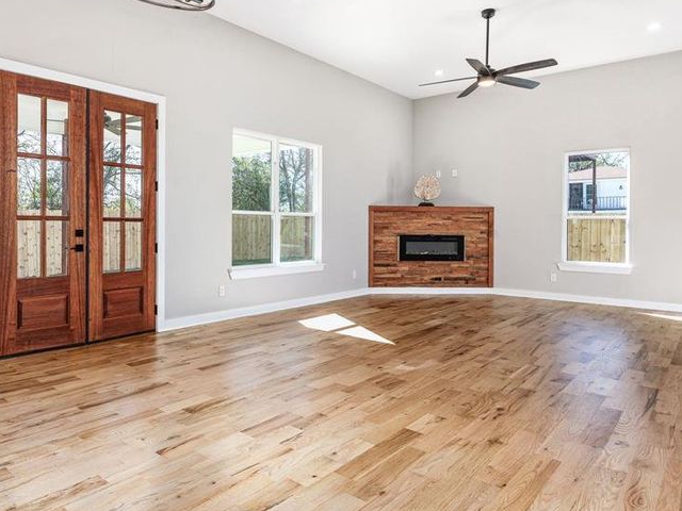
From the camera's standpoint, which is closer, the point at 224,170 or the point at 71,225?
the point at 71,225

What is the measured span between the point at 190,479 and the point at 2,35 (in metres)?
3.66

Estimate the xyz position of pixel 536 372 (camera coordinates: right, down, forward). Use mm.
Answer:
(1426, 856, 3847)

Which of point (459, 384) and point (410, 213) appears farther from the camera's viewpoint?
point (410, 213)

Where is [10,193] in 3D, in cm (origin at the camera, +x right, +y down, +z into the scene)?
(-263, -50, 365)

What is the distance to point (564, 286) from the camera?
7760mm

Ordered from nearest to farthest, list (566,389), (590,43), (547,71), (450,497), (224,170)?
(450,497), (566,389), (224,170), (590,43), (547,71)

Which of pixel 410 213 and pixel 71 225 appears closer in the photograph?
pixel 71 225

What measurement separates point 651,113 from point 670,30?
1.24m

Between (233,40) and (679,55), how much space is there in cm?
580

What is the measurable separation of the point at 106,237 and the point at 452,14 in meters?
4.30

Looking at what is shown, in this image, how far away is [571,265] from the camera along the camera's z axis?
7669 millimetres

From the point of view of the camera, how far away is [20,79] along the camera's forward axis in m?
3.66

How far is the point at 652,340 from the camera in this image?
200 inches

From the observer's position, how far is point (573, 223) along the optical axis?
305 inches

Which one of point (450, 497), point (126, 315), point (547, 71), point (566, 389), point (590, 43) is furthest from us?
point (547, 71)

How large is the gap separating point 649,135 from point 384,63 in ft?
12.2

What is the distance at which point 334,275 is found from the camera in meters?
7.29

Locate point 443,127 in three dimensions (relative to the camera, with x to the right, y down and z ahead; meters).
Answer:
(1.77, -2.26, 8.76)

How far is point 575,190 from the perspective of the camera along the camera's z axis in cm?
771

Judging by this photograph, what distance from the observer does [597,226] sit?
7555mm

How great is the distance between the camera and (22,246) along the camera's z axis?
12.3 ft

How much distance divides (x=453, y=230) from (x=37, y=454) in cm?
699
